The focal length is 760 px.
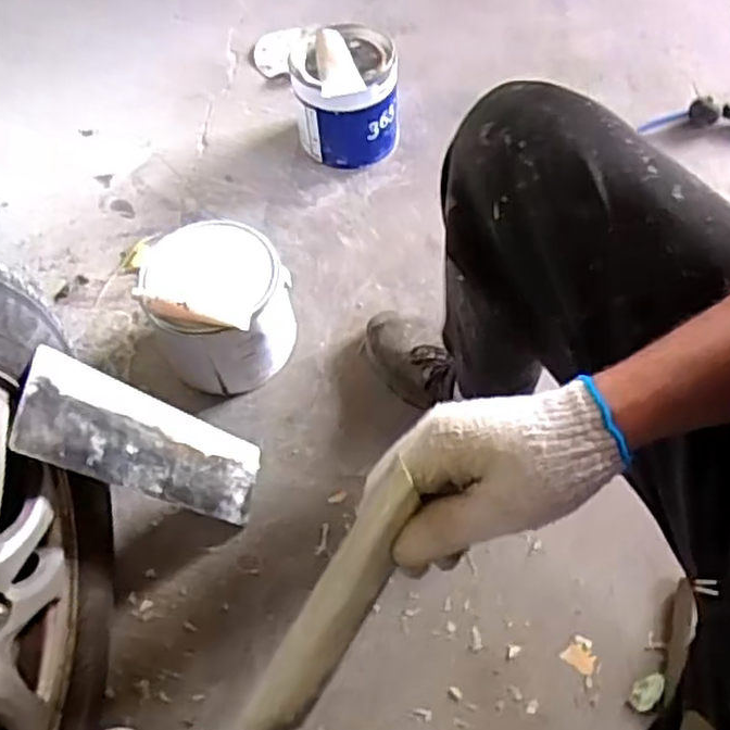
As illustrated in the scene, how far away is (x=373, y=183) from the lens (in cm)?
111.9

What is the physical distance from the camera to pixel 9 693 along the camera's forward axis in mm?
617

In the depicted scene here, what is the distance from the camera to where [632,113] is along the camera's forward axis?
115.0 centimetres

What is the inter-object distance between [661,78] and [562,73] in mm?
170

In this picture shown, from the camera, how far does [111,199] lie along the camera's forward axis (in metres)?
1.134

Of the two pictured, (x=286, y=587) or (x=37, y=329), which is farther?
(x=286, y=587)

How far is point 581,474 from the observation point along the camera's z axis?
0.363 m

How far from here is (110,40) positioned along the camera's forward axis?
4.534 ft

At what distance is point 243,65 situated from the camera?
4.213 feet

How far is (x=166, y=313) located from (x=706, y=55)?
102.2 cm

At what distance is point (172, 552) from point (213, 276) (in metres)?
0.298

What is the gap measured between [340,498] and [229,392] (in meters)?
0.193

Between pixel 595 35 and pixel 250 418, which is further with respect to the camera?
pixel 595 35

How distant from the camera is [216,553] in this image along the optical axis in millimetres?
848

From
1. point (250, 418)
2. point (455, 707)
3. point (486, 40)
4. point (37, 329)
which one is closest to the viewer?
point (37, 329)

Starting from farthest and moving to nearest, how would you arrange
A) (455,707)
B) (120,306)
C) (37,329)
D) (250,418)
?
1. (120,306)
2. (250,418)
3. (455,707)
4. (37,329)

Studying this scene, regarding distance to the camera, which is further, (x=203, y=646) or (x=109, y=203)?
(x=109, y=203)

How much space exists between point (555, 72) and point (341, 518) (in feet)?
2.685

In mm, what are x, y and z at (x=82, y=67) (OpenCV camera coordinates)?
(-515, -543, 1374)

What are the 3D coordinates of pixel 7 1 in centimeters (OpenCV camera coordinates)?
(-70.6, -71.9, 148.6)

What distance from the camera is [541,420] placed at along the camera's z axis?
372 mm

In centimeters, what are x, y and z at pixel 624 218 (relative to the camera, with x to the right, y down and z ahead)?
(15.9, -8.9, 44.7)

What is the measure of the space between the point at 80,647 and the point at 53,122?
880mm
